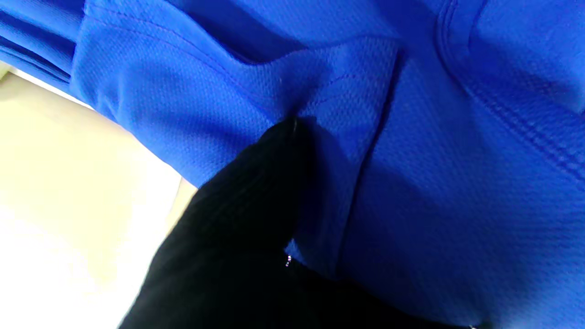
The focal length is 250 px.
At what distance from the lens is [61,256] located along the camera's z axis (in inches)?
13.74

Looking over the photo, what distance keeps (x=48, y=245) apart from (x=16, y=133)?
8.02 inches

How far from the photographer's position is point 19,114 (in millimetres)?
414

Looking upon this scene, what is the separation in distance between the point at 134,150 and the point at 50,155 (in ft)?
0.44

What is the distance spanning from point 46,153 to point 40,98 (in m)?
0.11

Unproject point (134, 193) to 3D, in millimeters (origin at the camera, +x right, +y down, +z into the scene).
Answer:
(-245, 38, 377)

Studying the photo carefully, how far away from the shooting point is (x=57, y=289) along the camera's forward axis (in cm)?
33.6

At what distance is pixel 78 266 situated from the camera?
1.131 feet

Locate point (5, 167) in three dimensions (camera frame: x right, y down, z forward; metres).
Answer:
(-0.455, -0.001, 0.383)

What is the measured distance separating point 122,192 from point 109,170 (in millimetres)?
42

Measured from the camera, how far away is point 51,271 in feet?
1.13

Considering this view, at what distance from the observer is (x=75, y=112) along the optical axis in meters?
0.41

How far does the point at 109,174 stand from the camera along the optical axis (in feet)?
1.26

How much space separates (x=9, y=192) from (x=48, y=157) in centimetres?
7.2

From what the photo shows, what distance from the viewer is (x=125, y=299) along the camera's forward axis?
33.8cm

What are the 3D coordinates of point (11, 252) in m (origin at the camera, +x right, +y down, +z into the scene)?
(-0.409, 0.120, 0.351)

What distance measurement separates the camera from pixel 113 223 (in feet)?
1.19

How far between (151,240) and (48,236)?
5.89 inches
